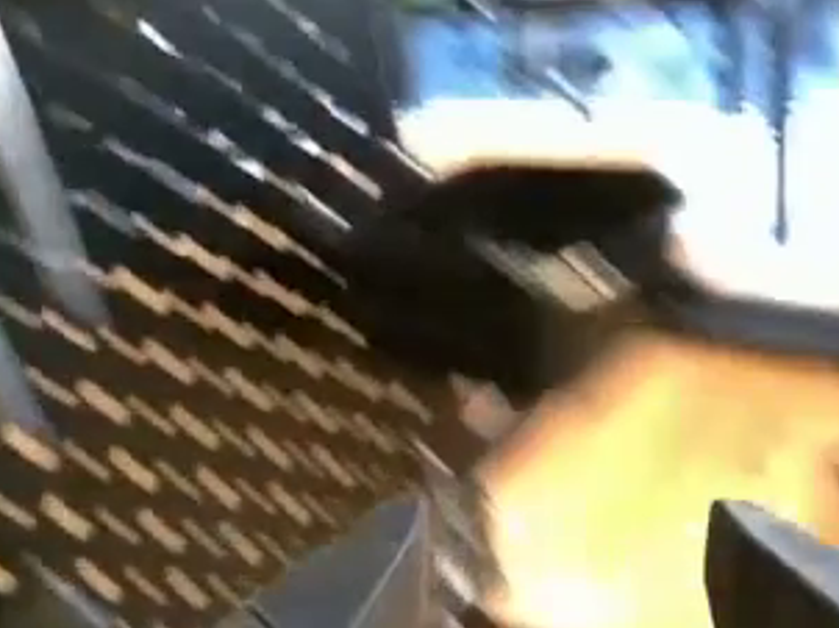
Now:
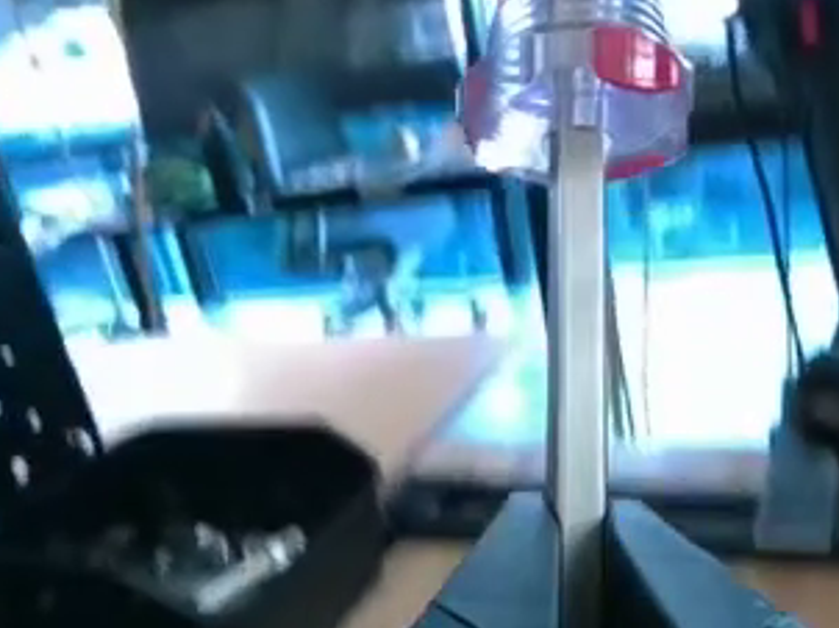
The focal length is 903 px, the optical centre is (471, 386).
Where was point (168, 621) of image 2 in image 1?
[525, 310]
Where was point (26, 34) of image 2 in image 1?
out of view
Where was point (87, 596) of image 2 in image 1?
[447, 284]
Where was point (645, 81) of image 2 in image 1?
moved
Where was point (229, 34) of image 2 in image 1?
out of view
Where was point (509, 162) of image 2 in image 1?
moved
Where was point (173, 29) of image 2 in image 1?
out of view
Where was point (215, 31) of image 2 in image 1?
out of view
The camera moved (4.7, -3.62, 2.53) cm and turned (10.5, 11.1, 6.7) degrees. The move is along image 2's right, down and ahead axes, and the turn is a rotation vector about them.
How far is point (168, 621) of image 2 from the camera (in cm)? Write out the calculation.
Same point in image 1: (525, 310)
Lens distortion: small
Corrected for the turn = (525, 310) rotated by (-10.5, -11.1, -6.7) degrees = (350, 481)
Disparity in x = 350 − 168 = 182 px
Pixels from centre = 350 − 471 = -121 px
Depth = (focal length × move right − pixels from centre × move ahead) ÷ disparity = (903 × 4.7 − (-121) × 2.53) ÷ 182 = (4244.1 − (-306.13)) ÷ 182 = 4550.23 ÷ 182 = 25.0 cm
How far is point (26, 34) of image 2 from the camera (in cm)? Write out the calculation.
Same point in image 1: out of view, so can't triangulate
Depth by eye ≈ 317.9 cm
